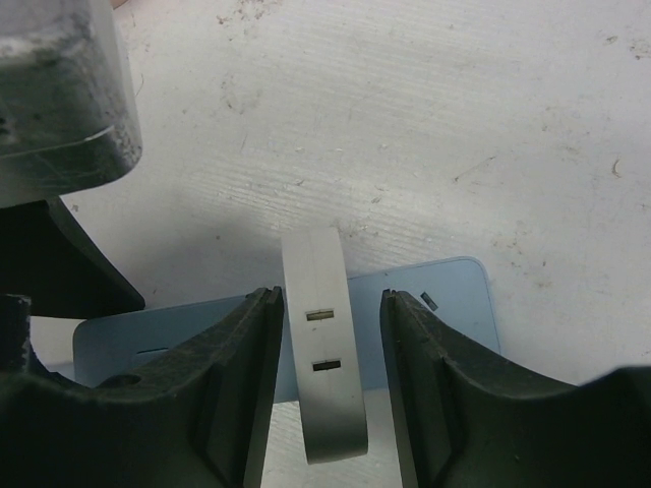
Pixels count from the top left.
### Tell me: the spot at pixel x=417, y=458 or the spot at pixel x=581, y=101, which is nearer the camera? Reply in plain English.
The spot at pixel x=417, y=458 is closest.

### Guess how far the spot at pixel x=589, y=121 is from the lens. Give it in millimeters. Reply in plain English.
Looks like 186 mm.

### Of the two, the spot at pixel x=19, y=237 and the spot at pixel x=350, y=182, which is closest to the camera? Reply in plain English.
Looks like the spot at pixel x=19, y=237.

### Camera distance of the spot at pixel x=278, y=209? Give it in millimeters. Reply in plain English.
Somewhere near 208 mm.

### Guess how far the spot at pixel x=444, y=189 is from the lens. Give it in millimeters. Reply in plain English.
Approximately 194 mm.

